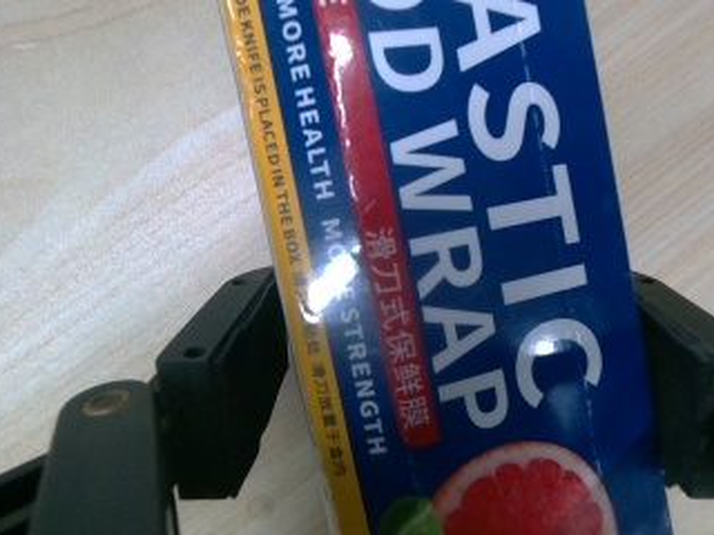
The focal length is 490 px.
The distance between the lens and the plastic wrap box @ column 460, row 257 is 57 mm.
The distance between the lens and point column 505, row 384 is 58 mm.
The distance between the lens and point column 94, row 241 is 110 mm.
